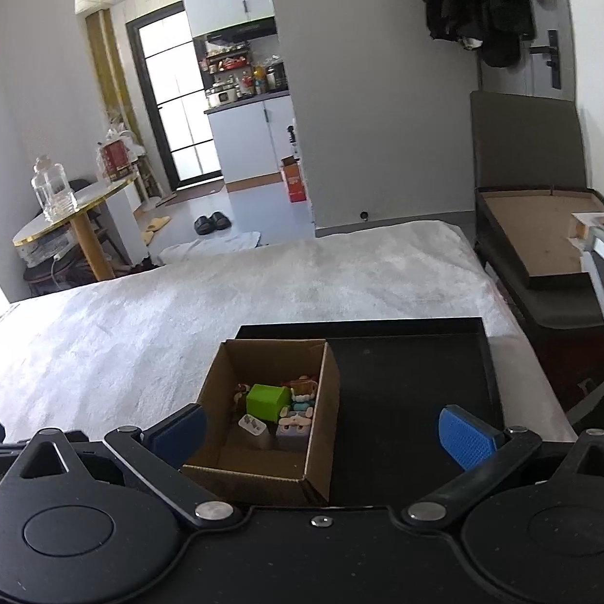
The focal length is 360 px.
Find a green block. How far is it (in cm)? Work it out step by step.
Position in the image: (264, 399)
Opposite edges: (246, 401), (287, 405)
Span in the image = sqrt((287 - 246)**2 + (405 - 401)**2) = 41 px
Actual span ~ 5.2 cm
Depth = focal length * actual span / span in the image = 360 * 5.2 / 41 = 45.7 cm
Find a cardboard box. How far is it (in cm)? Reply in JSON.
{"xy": [297, 487], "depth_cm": 31.6}
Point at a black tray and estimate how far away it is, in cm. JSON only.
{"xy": [399, 368], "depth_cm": 50.5}
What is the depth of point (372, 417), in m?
0.45
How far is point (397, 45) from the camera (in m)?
1.20
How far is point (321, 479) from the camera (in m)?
0.35
